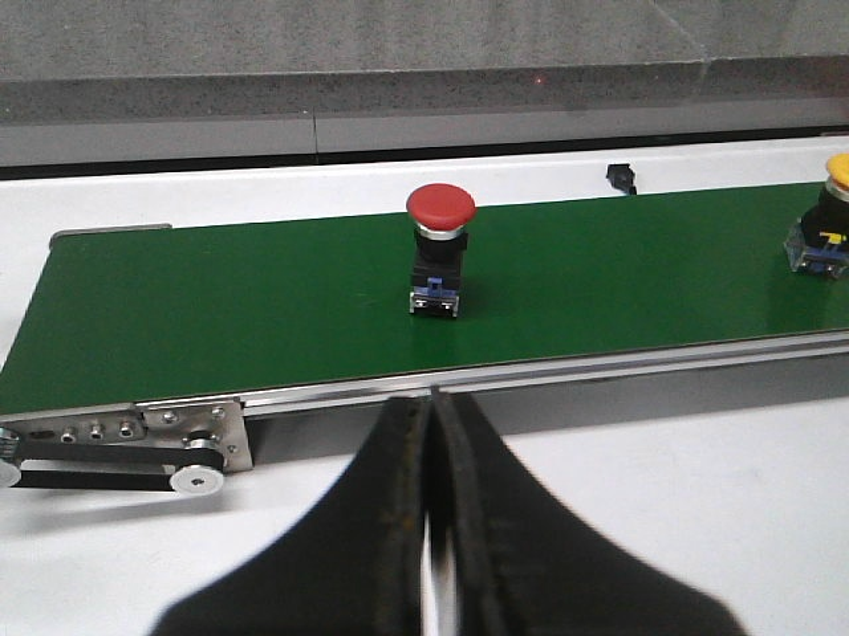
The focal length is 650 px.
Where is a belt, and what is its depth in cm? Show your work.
Position in the image: (239, 305)
Edges: (21, 326), (780, 252)
Size in pixels = √((780 − 21)² + (326 − 252)²) = 763 px
Real size ≈ 48.2 cm
Distance = focal length × real size / size in pixels = 650 × 48.2 / 763 = 41.1 cm
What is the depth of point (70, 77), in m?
0.547
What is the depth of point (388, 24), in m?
0.652
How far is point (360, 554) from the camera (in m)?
0.068
